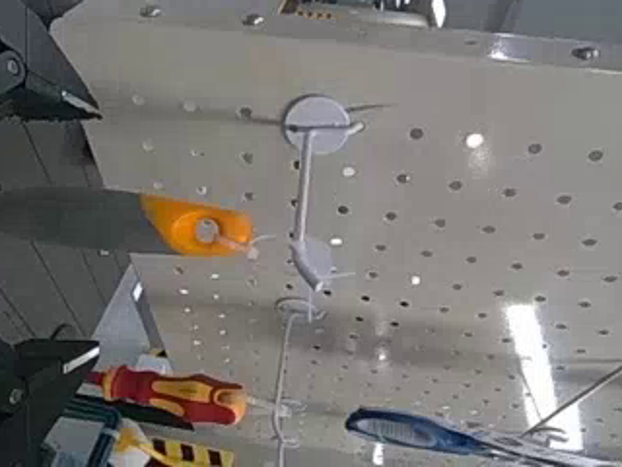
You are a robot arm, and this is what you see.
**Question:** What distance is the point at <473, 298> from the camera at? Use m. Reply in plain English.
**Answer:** The point at <473, 298> sits 0.306 metres from the camera.

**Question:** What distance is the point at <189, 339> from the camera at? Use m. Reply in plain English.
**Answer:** The point at <189, 339> sits 0.406 metres from the camera.

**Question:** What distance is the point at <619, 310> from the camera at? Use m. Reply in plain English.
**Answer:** The point at <619, 310> sits 0.298 metres from the camera.

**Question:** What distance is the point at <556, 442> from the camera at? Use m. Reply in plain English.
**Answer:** The point at <556, 442> sits 0.473 metres from the camera.

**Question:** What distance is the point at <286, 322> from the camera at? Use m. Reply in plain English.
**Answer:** The point at <286, 322> sits 0.357 metres from the camera.

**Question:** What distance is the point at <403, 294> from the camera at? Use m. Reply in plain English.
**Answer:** The point at <403, 294> sits 0.312 metres from the camera.

